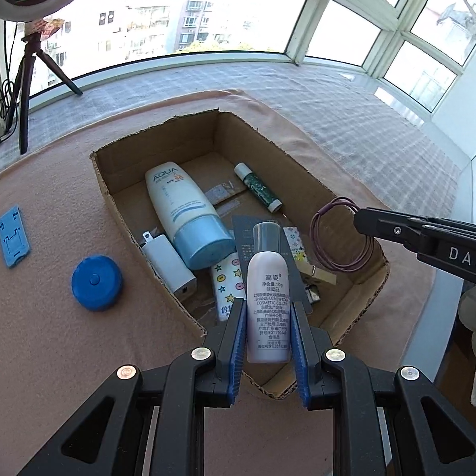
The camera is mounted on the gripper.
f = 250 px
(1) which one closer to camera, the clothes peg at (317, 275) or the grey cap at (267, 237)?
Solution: The grey cap.
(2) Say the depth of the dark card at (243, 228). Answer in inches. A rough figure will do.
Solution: 9 in.
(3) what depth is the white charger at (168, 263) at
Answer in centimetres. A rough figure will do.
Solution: 18 cm.
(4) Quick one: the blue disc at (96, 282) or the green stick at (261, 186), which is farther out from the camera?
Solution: The green stick.
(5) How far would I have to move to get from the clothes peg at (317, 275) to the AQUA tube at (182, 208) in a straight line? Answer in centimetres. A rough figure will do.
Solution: 13 cm.
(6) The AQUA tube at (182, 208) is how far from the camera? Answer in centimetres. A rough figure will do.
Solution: 20 cm.
